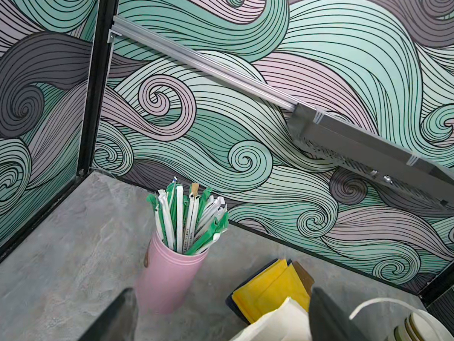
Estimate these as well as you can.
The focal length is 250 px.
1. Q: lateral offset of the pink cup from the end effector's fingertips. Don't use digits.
Left four inches
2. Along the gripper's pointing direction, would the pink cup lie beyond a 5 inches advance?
Yes
